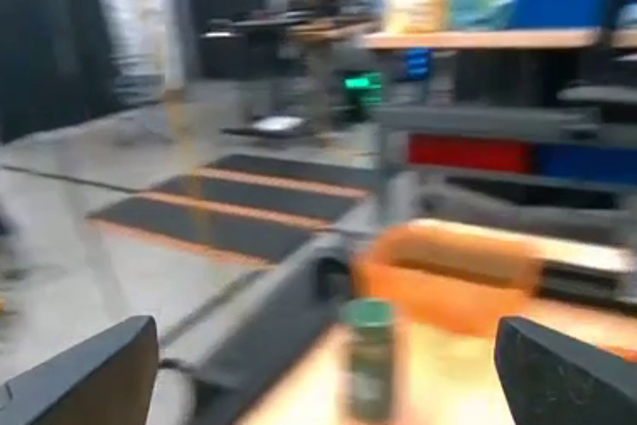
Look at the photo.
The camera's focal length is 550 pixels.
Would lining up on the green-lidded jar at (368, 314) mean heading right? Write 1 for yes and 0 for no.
1
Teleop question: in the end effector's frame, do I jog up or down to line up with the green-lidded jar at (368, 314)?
down
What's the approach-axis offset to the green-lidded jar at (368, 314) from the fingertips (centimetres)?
32.0 centimetres
